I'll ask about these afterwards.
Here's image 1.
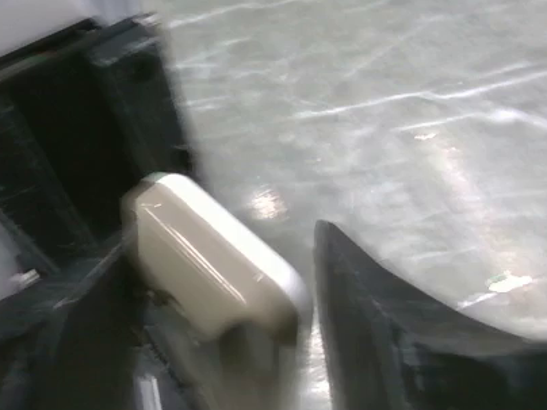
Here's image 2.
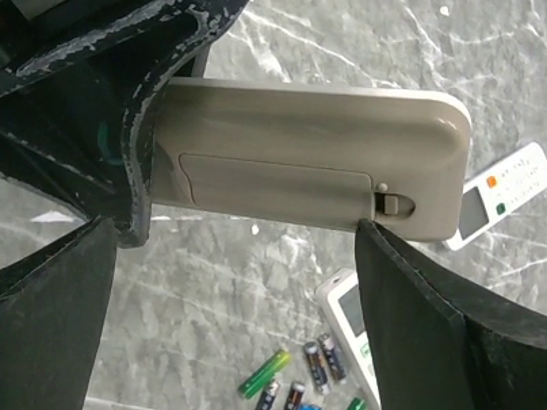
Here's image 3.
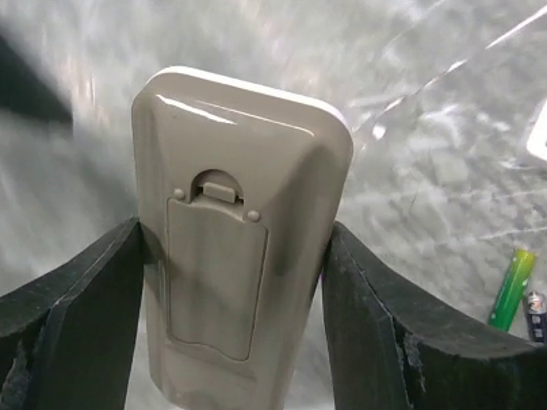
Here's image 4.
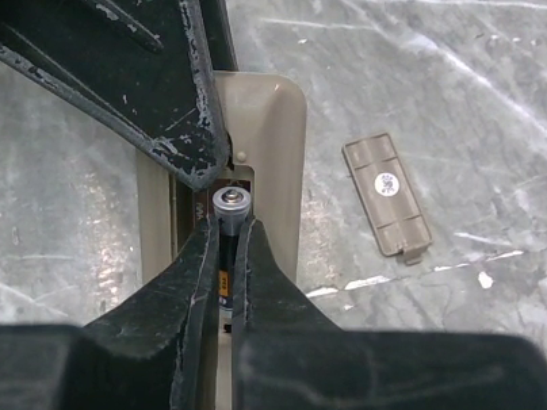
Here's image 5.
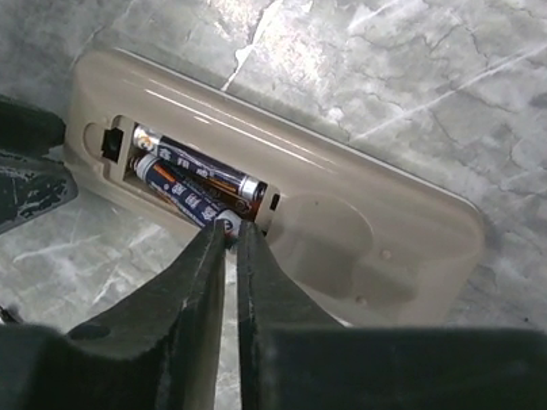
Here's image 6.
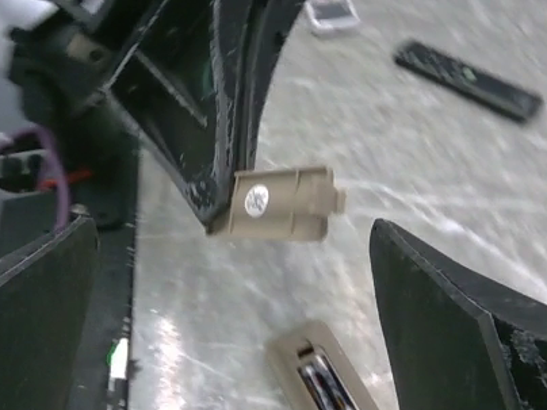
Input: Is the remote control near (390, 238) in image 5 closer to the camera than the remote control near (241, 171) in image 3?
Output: Nope.
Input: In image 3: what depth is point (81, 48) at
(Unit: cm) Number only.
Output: 31.1
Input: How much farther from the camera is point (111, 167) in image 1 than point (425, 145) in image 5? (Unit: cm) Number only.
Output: 3.0
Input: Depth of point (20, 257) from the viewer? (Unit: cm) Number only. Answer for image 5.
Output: 23.0
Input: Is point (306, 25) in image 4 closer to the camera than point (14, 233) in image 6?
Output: Yep.
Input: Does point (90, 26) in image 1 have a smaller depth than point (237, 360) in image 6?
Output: Yep.
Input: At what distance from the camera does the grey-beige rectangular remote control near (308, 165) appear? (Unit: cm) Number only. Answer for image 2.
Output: 14.1
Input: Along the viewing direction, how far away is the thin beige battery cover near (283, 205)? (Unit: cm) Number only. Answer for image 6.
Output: 17.4
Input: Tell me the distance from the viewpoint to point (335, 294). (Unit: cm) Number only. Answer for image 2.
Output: 40.7
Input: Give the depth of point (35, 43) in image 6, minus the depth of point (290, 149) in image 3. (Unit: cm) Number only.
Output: 27.9
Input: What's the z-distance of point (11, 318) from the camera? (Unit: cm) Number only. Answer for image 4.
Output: 22.6
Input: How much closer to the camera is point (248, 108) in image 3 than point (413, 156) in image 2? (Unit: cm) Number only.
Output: 2.3
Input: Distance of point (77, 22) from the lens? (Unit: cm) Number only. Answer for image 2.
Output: 10.3
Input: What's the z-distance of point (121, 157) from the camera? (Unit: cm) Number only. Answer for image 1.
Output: 18.2
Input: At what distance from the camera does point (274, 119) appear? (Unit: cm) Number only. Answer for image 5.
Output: 15.2
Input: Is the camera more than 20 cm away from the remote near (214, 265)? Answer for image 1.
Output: Nope.
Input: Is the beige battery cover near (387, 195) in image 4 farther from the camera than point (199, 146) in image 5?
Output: Yep.
